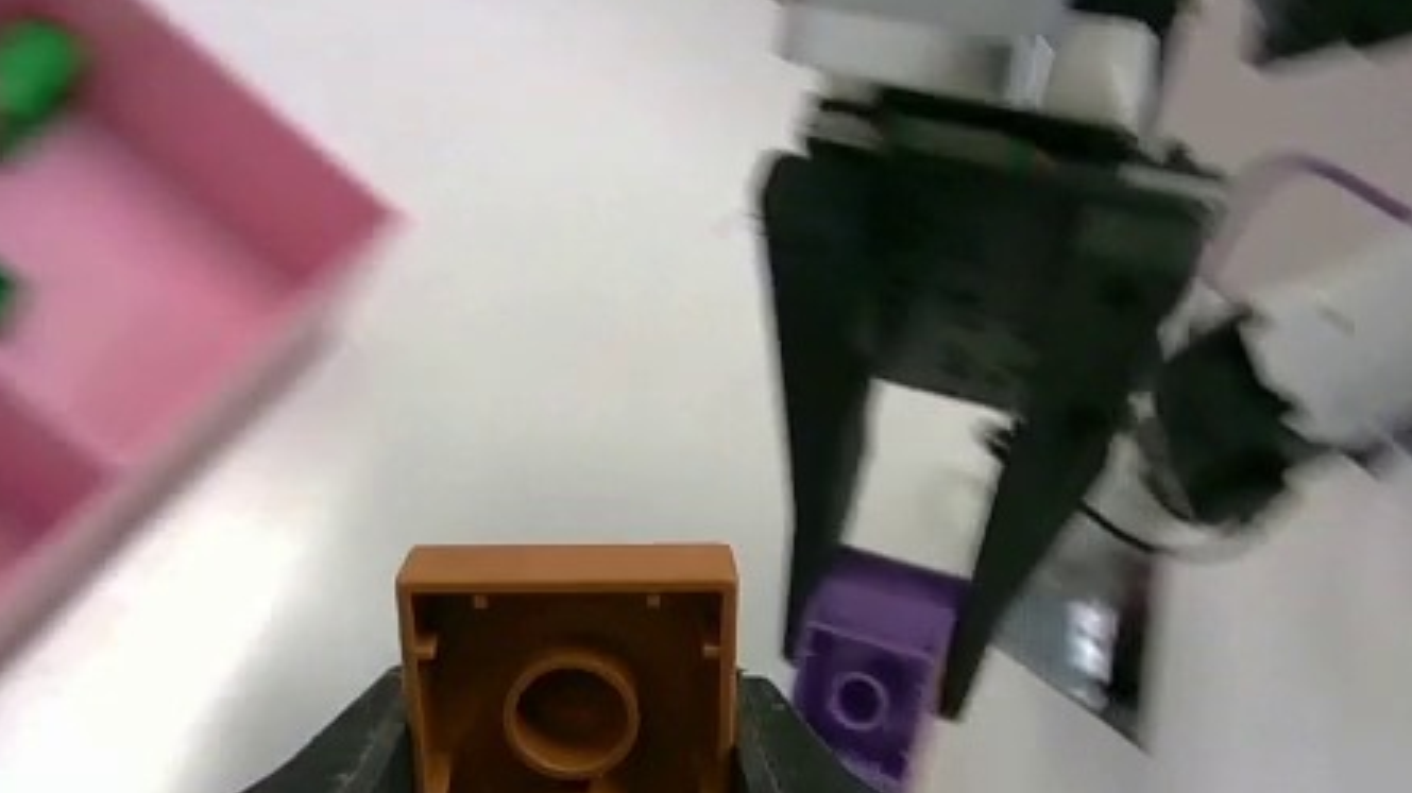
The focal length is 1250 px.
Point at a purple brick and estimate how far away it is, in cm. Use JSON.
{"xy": [878, 625], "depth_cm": 28.2}
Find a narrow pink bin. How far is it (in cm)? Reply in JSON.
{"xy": [176, 234], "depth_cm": 48.6}
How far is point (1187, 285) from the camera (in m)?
0.22
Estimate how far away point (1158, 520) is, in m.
0.63
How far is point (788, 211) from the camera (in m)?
0.24
